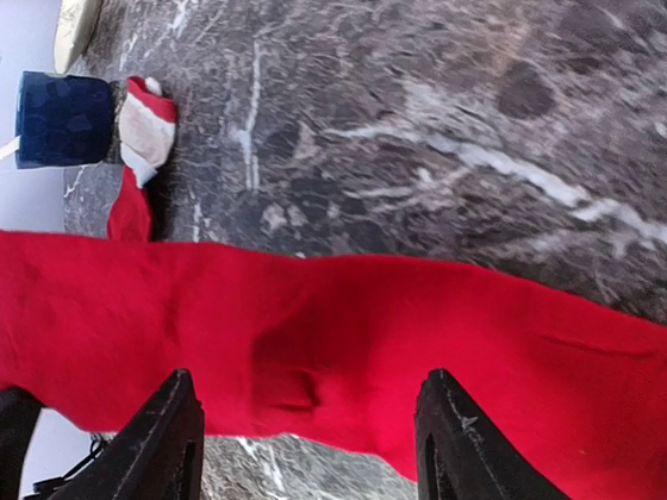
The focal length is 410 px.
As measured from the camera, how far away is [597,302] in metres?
0.089

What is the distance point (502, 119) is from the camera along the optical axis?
0.336 ft

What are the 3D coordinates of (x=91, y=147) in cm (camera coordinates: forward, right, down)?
(30.9, -21.4, -9.2)

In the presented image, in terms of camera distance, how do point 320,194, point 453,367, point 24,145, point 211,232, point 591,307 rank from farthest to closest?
point 24,145 → point 211,232 → point 320,194 → point 453,367 → point 591,307

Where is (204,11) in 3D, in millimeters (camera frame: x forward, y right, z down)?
(199, -73, -138)

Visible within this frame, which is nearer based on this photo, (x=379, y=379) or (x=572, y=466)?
(x=572, y=466)

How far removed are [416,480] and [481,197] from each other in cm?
10.0

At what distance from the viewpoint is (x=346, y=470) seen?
0.514ft

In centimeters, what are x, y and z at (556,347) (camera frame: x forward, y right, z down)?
(9.3, 5.8, 2.5)

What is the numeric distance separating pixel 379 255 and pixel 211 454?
19.6 centimetres

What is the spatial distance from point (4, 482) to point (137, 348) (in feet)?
0.308

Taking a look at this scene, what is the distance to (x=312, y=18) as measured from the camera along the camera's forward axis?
14.5 centimetres

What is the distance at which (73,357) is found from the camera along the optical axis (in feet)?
0.341

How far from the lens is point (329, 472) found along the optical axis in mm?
163

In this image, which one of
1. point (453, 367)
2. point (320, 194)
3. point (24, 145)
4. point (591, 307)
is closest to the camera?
point (591, 307)

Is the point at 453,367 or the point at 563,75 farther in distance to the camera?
the point at 453,367

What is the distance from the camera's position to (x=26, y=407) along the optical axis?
0.354 ft

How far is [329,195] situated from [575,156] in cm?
8.7

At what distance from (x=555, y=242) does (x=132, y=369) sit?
125mm

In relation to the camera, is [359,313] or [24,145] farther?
[24,145]

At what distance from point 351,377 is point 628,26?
0.434 feet

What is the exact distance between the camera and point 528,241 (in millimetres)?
101

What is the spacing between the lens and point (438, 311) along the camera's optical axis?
113mm
